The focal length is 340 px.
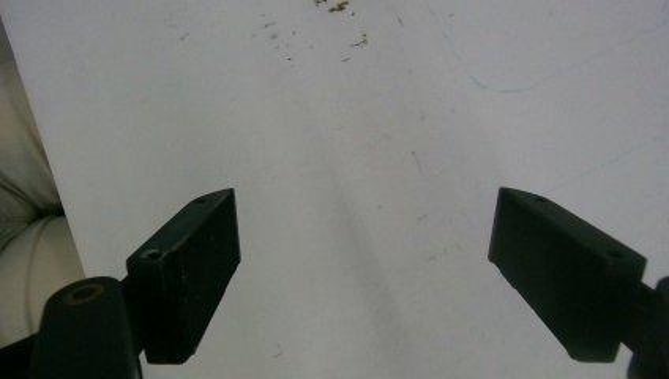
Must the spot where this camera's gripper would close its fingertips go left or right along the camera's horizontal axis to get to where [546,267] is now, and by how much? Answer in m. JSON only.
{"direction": "right", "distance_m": 0.041}

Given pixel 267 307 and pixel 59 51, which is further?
pixel 59 51

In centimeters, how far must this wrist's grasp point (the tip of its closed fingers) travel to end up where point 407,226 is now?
12.6

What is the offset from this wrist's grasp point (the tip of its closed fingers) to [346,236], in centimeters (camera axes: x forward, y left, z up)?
(11.7, 0.1, -2.5)

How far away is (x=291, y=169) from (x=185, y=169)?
0.074m

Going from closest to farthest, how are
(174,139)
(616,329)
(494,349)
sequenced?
(616,329) < (494,349) < (174,139)

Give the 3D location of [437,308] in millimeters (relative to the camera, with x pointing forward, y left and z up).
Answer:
(222, -67, -78)

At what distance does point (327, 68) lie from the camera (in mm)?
249

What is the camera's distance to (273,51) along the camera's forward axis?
25.2 centimetres

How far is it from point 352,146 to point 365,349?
134 millimetres

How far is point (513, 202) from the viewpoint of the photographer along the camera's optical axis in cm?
9.1

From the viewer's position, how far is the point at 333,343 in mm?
220

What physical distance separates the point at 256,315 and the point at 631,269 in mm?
202

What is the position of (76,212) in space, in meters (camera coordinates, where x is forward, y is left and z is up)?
(0.236, 0.178, -0.016)

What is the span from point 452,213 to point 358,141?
0.080 metres

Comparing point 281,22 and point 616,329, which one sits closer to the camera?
point 616,329

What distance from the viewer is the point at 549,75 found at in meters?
0.246

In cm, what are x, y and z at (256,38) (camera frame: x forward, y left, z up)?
(25.4, 5.7, 11.1)

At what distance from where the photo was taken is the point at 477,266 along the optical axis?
226 mm

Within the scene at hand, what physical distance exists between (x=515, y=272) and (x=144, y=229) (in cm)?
22.7

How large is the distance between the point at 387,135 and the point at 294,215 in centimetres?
8.5

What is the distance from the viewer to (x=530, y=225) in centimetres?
8.5

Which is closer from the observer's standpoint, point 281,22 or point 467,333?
point 467,333

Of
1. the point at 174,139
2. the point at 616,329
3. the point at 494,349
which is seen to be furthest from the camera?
the point at 174,139

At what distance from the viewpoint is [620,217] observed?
230 mm

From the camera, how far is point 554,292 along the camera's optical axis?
0.254 feet

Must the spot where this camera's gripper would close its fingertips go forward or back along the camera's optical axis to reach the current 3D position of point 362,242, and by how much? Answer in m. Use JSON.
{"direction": "forward", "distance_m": 0.117}
